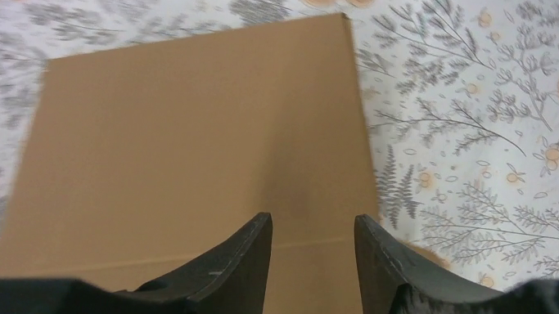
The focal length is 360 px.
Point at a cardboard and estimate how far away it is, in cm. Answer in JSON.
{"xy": [199, 130], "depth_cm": 24.6}
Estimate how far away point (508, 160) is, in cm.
32.2
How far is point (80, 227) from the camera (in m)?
0.23
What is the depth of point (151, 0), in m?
0.36
